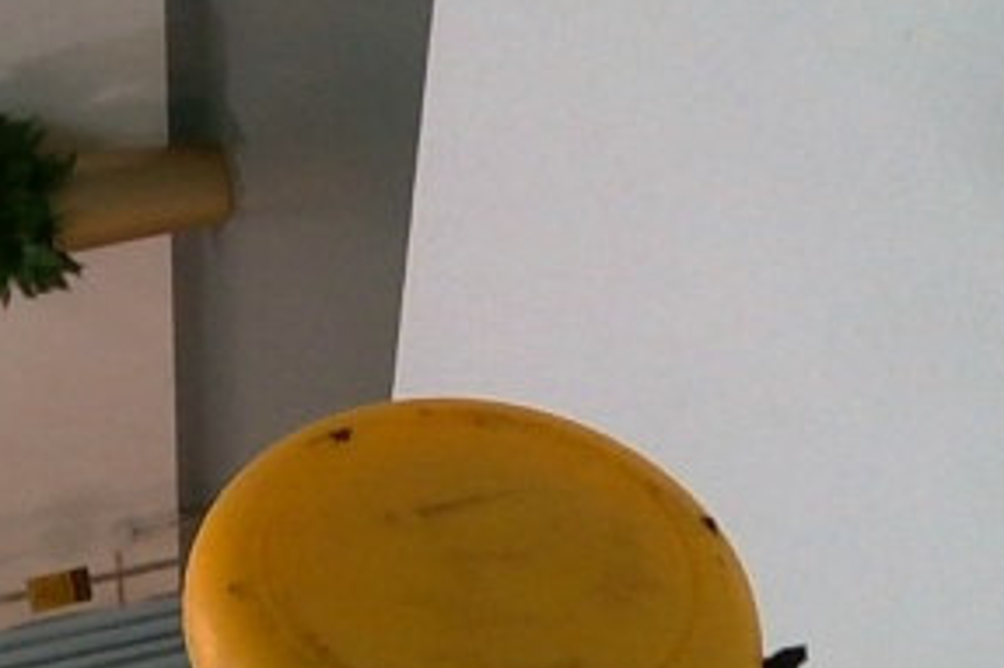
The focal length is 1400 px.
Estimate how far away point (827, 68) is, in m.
0.279
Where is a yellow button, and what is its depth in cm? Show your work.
Location: (474, 620)
Edges: (183, 626), (757, 626)
Size in pixels = 757 - 183 = 574 px
Actual size ≈ 3.4 cm
Depth = focal length * actual size / size in pixels = 1400 * 3.4 / 574 = 8.3 cm
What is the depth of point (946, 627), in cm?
27.6
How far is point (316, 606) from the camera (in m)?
0.080
